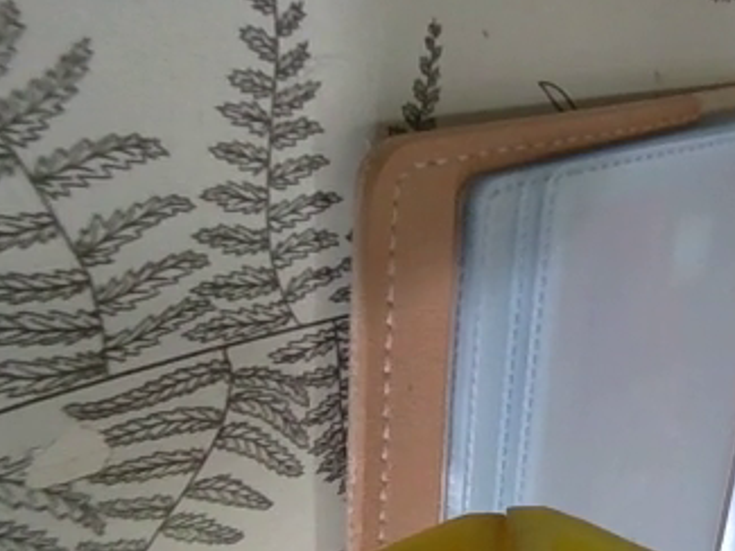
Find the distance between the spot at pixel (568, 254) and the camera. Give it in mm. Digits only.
107
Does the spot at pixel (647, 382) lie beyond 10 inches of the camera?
No.
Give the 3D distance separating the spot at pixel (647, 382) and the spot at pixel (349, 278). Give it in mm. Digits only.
52
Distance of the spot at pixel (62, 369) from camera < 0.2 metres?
Yes.
